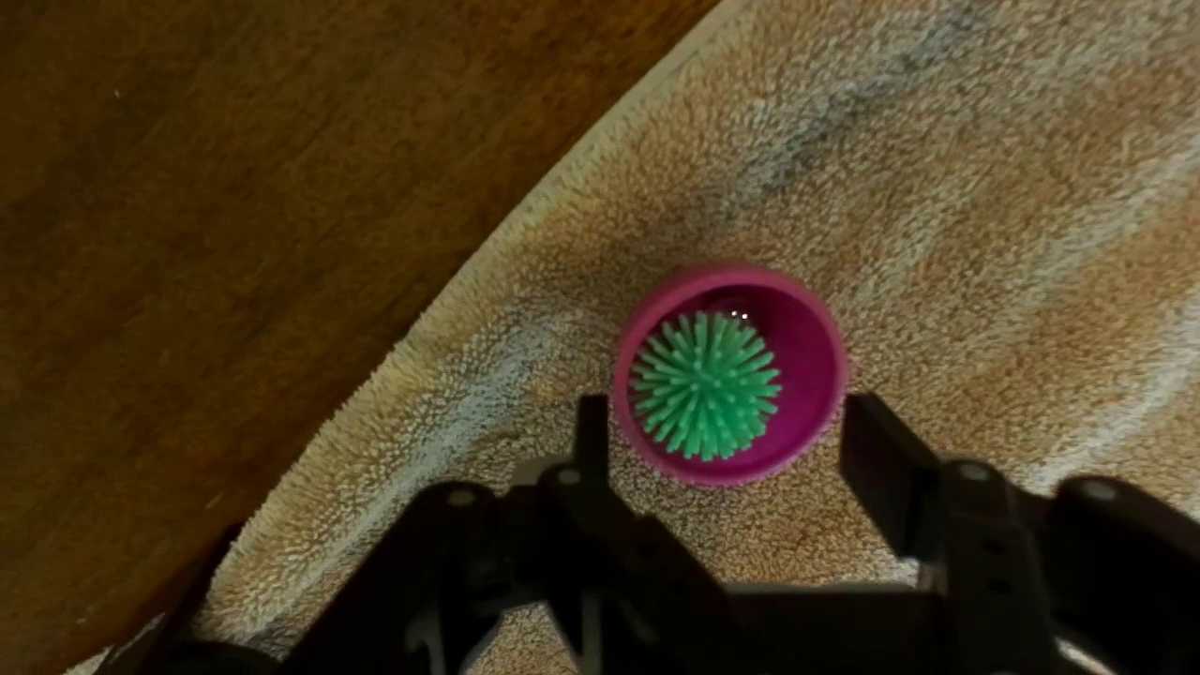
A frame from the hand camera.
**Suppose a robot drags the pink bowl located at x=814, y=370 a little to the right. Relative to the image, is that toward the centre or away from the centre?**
away from the centre

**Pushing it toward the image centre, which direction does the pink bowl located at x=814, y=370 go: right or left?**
left

